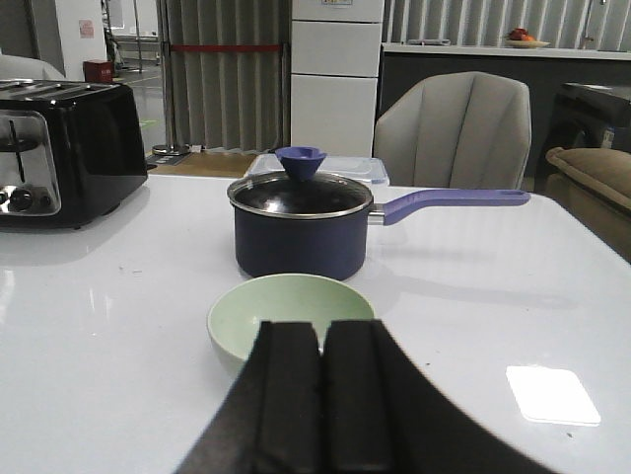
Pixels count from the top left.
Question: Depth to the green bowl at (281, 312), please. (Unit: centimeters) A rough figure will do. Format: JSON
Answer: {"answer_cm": 45}

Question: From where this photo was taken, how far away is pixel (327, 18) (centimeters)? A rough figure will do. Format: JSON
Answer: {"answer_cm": 326}

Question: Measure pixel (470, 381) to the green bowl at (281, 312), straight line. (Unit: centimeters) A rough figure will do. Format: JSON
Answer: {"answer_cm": 18}

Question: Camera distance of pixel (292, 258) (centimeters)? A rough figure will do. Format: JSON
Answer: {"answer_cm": 53}

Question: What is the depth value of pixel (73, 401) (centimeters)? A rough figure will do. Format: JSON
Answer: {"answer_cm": 38}

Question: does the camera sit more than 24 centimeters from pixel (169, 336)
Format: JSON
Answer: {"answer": true}

